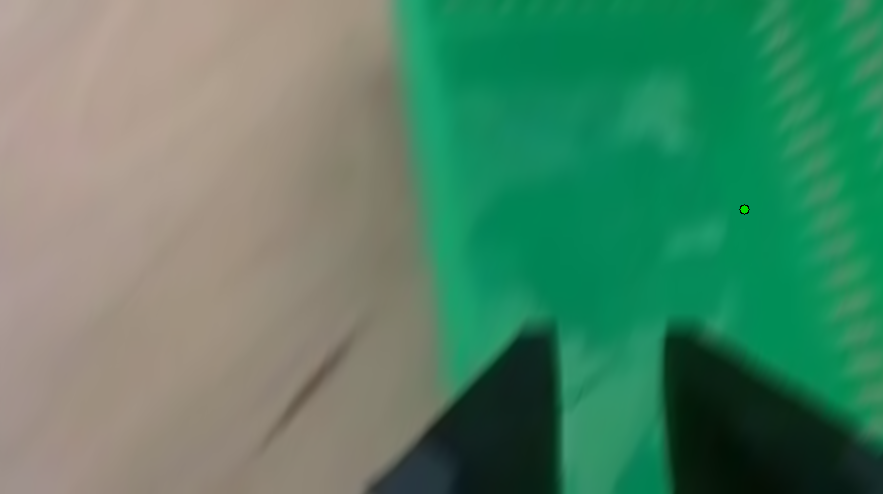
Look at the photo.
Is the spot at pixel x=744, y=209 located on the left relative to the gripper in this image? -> No
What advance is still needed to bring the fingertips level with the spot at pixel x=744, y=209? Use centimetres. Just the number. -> 9.8
